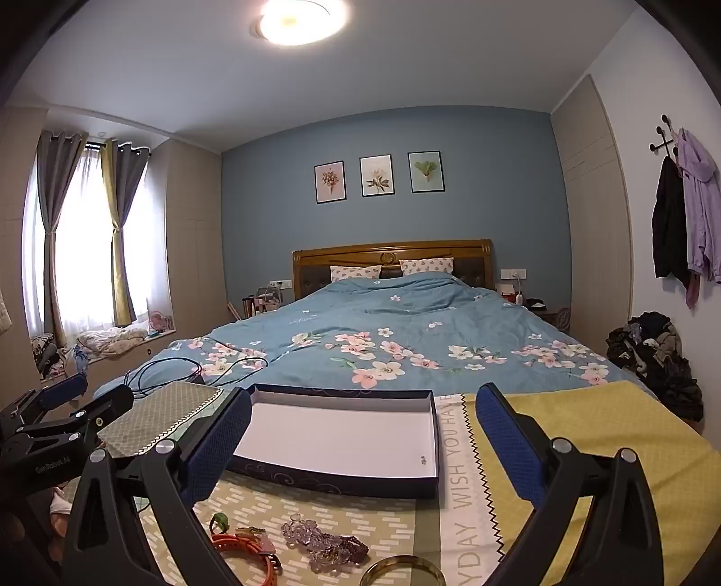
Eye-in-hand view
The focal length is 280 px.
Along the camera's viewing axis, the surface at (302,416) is 39.6cm out.
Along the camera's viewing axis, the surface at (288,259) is 267.5cm out.
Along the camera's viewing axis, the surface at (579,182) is 164.6cm out.
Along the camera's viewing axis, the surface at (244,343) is 116.1cm out.
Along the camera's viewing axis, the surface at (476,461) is 26.5cm out.
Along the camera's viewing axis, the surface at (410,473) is 26.4cm out.
